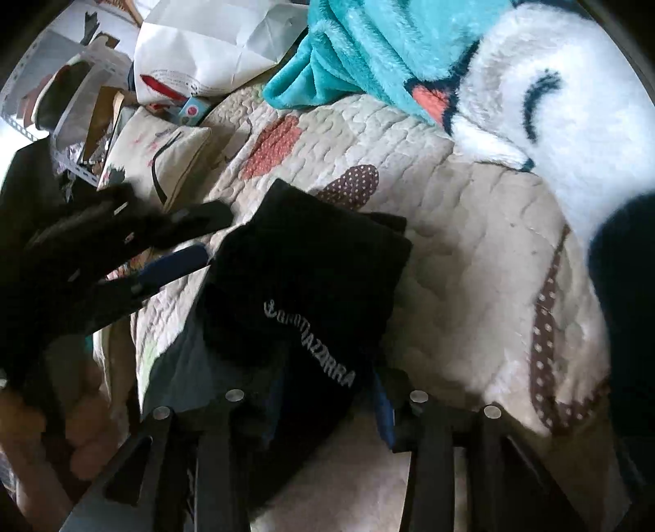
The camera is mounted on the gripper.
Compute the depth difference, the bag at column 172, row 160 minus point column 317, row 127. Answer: My estimate is 92 mm.
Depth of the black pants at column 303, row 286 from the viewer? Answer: I'd estimate 139 mm.
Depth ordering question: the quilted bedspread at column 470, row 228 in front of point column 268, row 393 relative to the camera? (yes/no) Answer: No.
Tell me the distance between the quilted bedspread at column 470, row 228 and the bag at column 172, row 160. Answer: Estimated: 427 mm.
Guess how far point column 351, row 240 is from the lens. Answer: Roughly 139 mm.
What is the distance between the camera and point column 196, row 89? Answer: Its depth is about 389 mm.
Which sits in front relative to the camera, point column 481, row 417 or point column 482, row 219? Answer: Point column 481, row 417 is nearer the lens.
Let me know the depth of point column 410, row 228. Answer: It's 140 mm away.
